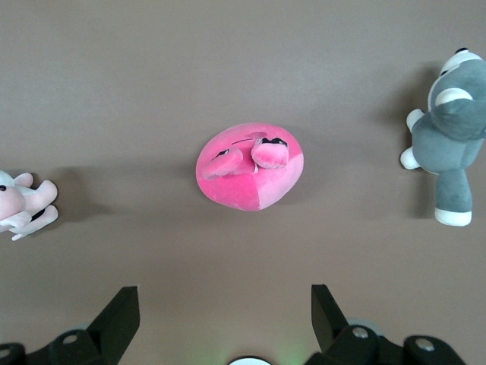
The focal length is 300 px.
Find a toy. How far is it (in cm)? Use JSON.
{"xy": [250, 166], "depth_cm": 42.9}
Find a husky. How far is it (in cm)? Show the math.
Pixel: (447, 129)
Edge pixels: (435, 191), (459, 49)
Size in the image = √((459 − 435)² + (191 − 49)²) = 144 px
Physical size ≈ 23.0 cm
Depth = focal length × physical size / size in the image = 300 × 23.0 / 144 = 47.9 cm
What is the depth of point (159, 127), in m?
0.582
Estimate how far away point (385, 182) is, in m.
0.579
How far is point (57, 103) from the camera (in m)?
0.583
